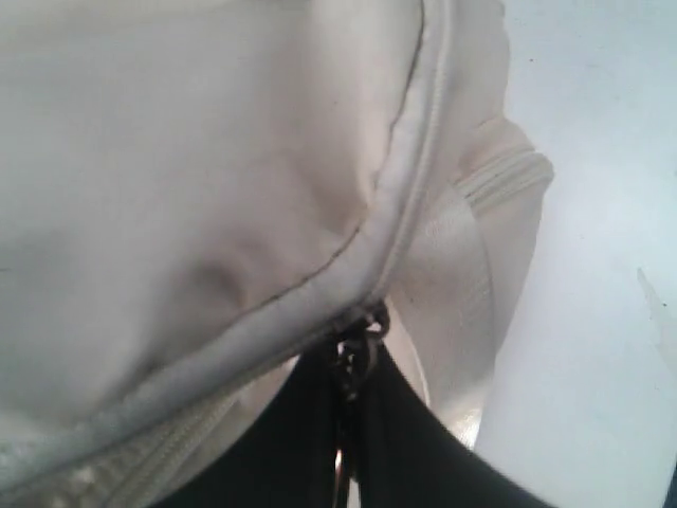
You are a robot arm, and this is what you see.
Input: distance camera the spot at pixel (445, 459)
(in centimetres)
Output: The camera is 6.9 centimetres from the spot at pixel (445, 459).
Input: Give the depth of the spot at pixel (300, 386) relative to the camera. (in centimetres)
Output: 9.0 centimetres or so.
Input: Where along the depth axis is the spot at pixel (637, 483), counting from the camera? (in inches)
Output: Somewhere near 10.5 inches.
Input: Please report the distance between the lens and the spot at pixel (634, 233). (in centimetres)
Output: The depth is 33.1 centimetres.
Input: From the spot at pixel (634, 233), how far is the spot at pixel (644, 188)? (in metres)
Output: I get 0.037 metres.
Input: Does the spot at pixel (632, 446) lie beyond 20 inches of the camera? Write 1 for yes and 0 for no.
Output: 0
